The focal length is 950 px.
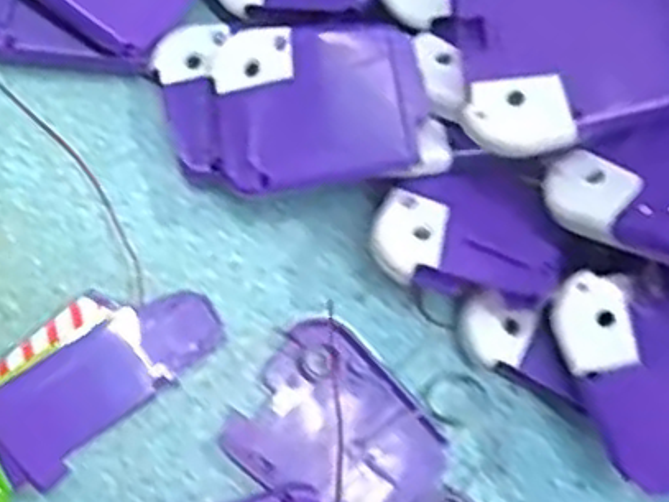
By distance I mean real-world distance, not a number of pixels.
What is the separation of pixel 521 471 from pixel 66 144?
17.7 cm

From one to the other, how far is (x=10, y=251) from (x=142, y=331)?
0.050 meters

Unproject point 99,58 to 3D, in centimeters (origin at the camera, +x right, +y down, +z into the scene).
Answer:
(-7.6, -6.3, 30.2)

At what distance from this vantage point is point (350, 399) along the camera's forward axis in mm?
308

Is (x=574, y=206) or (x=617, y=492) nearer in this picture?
(x=574, y=206)

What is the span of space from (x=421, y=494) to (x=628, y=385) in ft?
0.223

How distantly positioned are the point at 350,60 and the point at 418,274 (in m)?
0.067

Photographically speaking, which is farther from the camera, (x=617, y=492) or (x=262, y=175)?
(x=617, y=492)

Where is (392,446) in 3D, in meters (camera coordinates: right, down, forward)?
(0.016, 0.060, 0.309)

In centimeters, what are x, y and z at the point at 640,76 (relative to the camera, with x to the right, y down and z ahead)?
(8.2, -4.8, 28.0)

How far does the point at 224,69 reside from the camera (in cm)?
29.6

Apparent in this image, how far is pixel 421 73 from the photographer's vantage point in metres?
0.297

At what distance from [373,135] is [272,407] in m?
0.089

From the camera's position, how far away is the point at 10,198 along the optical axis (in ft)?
0.977

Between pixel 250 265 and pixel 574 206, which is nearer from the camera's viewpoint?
pixel 574 206

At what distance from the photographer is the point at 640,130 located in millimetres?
286

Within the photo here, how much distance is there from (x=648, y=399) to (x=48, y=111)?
0.657ft

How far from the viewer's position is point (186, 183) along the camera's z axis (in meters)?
0.310

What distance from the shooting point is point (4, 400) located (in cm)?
28.1

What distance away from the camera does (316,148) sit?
11.26 inches

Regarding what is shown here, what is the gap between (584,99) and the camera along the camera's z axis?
27.8 centimetres
